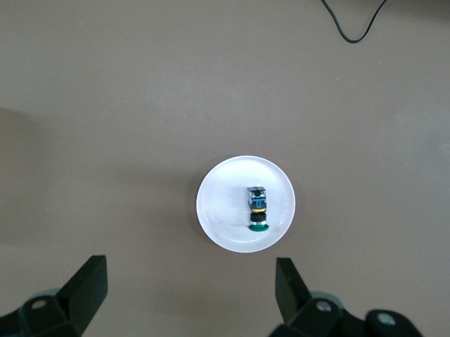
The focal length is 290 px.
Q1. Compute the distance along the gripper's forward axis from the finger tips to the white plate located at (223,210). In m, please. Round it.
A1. 0.38 m

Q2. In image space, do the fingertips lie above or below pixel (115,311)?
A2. above

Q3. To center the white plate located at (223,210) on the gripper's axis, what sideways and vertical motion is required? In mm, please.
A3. 34 mm right, 83 mm down

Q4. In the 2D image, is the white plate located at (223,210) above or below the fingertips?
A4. above

